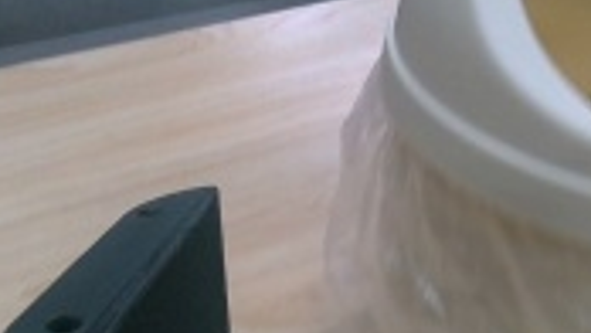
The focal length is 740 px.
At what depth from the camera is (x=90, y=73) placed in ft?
1.450

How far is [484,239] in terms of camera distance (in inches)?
6.61

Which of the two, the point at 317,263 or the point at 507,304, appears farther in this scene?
the point at 317,263

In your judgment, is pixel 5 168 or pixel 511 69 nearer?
pixel 511 69

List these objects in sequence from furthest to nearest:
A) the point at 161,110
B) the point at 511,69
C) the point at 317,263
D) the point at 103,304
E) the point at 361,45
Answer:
the point at 361,45 → the point at 161,110 → the point at 317,263 → the point at 511,69 → the point at 103,304

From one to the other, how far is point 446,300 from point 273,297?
0.416ft

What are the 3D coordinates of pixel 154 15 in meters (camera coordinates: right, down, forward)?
(-0.302, -0.332, 1.703)

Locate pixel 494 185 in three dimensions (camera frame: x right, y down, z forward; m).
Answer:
(0.043, 0.004, 0.156)

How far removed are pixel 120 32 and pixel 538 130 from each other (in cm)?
157.5

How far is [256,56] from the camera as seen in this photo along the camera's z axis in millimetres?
457

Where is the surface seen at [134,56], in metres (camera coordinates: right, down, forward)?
(-0.093, -0.065, 0.458)

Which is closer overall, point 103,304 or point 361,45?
point 103,304

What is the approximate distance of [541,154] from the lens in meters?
0.148

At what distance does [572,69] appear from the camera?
0.659 ft

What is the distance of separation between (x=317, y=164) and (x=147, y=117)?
9.8 cm

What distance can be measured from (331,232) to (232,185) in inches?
4.29

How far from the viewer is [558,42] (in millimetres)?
186

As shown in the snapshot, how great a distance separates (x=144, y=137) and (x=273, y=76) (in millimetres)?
87

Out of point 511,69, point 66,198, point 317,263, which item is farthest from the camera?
point 66,198

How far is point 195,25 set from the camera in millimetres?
1665

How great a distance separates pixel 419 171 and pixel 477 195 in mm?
21

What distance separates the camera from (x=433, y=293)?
19.1 cm

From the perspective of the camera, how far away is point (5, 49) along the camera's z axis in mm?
1598
